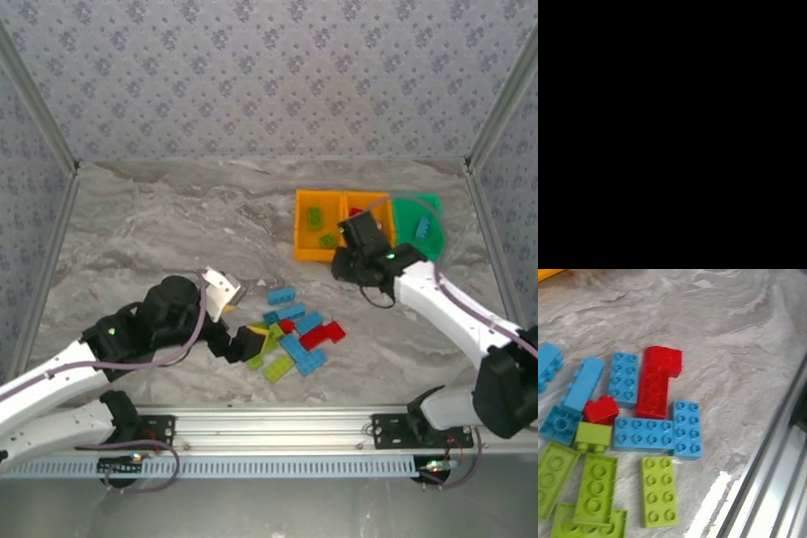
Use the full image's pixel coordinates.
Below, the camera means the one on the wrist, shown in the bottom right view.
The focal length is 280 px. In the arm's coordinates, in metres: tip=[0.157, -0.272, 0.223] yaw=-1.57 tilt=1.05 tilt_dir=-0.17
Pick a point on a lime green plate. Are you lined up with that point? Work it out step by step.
Lime green plate: at (661, 489)
Going straight down, the gripper lands at: (607, 519)
Error right in the image ≈ 0.050 m
Error up in the image ≈ 0.028 m
Image right, in the arm's axes = (cos(yaw), sin(yaw)) = (cos(-1.57), sin(-1.57)) = (0.001, -1.000)
Image up, in the arm's axes = (-sin(yaw), cos(yaw)) = (1.000, 0.001)
Move = error right * image right + error up * image up = 0.050 * (0.001, -1.000) + 0.028 * (1.000, 0.001) = (0.028, -0.050) m
Goal = tip + move = (0.157, -0.272) + (0.028, -0.050) = (0.185, -0.322) m
Length of the move = sqrt(0.028^2 + (-0.050)^2) = 0.057 m
Lined up (within 0.02 m)? 0.057 >= 0.02, so no
